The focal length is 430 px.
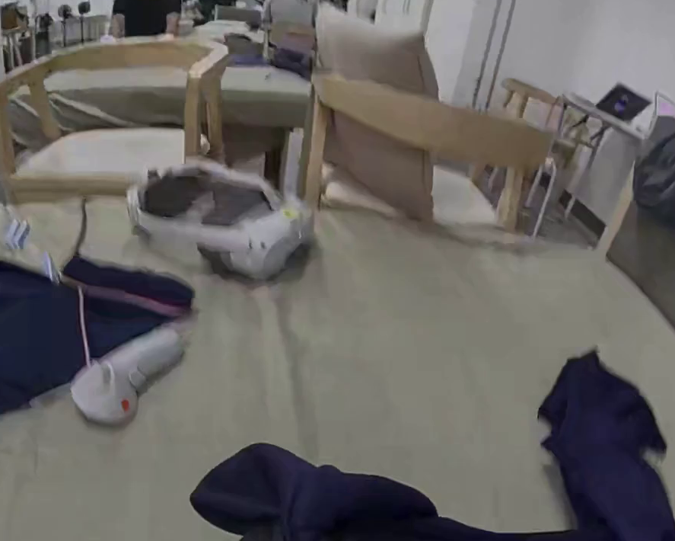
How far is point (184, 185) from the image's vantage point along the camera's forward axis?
2.066ft

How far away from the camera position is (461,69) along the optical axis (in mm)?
3204

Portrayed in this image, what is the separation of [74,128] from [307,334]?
1557 mm

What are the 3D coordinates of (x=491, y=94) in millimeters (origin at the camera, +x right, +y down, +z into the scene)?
(1253, -1457, 3274)

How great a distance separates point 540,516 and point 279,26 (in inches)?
174.94

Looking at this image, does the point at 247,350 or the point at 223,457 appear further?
the point at 247,350

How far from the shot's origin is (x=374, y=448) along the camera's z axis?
1.282ft

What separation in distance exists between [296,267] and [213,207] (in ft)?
0.485

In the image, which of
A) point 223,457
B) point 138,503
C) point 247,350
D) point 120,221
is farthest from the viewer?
point 120,221

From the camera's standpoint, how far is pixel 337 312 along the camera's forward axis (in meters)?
0.558

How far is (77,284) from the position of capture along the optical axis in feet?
1.369

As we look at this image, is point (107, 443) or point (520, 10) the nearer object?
point (107, 443)

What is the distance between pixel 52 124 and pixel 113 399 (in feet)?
3.573

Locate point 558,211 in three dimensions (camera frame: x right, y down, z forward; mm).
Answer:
(1508, -448, 2753)

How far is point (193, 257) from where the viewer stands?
1.958 ft

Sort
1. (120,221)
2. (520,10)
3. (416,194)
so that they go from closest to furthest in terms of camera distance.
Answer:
1. (120,221)
2. (416,194)
3. (520,10)

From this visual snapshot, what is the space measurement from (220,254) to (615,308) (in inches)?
28.82

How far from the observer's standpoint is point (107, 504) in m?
0.285

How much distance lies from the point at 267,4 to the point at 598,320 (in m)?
4.314

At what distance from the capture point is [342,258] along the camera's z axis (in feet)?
2.225

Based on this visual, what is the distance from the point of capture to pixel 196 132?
884 millimetres

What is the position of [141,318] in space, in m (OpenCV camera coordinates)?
(-0.220, 0.049, 0.450)

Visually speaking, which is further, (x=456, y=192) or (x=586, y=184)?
(x=586, y=184)
